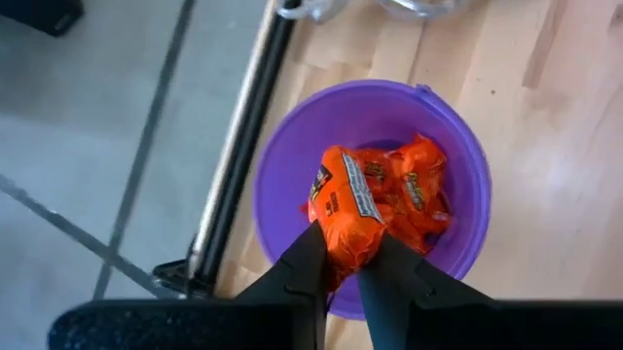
1. How much farther off is the purple cup at column 283, row 165 than the orange-wrapped candy at column 346, row 208? Use cm.
About 14.9 centimeters further away.
2. What's the depth to the spot at column 587, row 140? Use cm.
24.6 centimeters or so.
3. Which is closer to the camera if you compare the spot at column 126, row 250 and the spot at column 310, row 255?
The spot at column 310, row 255 is in front.
4. How far is the spot at column 113, row 61 from me, looking through this camera? Use cm.
That's 174.6 centimeters.
5. Given the spot at column 605, row 75 and the spot at column 388, row 301, return the one closer to the camera.
That would be the spot at column 388, row 301.
